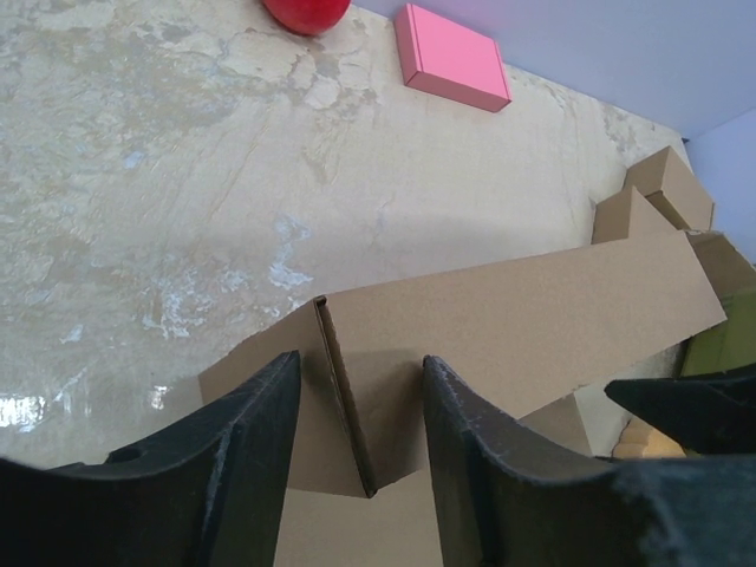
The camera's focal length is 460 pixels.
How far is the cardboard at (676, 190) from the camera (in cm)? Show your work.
Actual size ~ 12.4 cm
Opposite edges: (640, 161), (713, 219)
Size in pixels = sqrt((713 - 640)**2 + (219 - 161)**2) = 93 px
Distance = focal length * actual size / size in pixels = 460 * 12.4 / 93 = 61.3 cm
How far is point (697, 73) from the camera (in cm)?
64.5
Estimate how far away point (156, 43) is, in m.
0.328
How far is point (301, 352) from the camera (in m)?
0.153
